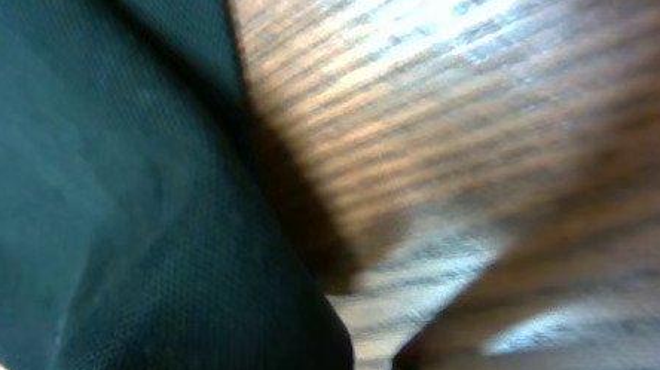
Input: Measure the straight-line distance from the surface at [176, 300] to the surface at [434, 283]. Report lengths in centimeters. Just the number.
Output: 4.4
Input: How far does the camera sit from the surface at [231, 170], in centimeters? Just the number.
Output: 8.0
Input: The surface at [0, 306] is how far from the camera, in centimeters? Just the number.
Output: 14.5
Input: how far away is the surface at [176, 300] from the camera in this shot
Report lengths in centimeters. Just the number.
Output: 7.7
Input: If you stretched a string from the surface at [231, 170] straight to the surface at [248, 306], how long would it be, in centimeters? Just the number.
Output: 2.3
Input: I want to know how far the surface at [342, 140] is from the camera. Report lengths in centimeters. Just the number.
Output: 7.9
